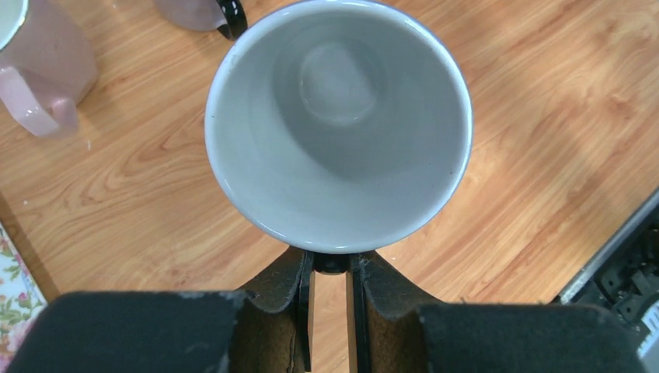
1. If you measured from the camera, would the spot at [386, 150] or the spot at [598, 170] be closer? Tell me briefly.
The spot at [386, 150] is nearer.
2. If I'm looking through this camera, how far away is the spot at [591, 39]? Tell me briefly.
Depth: 42.3cm.
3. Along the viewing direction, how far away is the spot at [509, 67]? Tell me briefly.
It's roughly 39.0cm from the lens.
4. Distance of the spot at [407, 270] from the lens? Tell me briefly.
Somewhere near 34.1cm.
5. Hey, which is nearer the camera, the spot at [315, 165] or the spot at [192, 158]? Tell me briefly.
That would be the spot at [315, 165].
